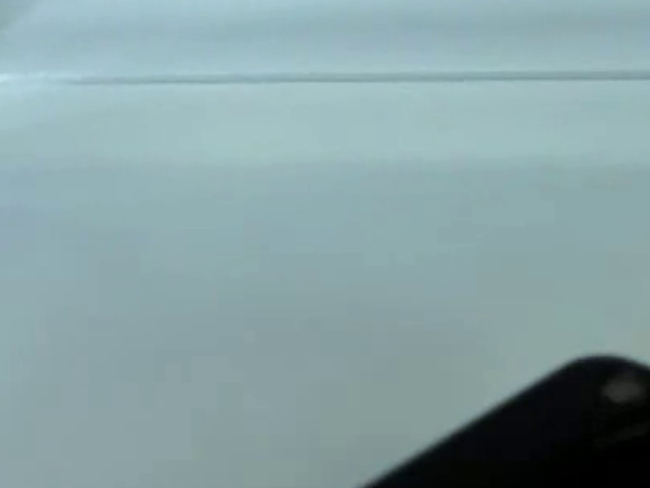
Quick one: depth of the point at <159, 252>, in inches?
11.2
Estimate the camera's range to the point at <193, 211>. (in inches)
11.3
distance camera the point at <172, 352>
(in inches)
10.5
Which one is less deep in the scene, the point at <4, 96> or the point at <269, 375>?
point at <269, 375>
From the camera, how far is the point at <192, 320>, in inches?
10.6
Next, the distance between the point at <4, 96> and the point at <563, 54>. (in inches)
5.7
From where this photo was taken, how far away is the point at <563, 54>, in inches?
10.7
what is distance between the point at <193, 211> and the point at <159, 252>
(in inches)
0.5
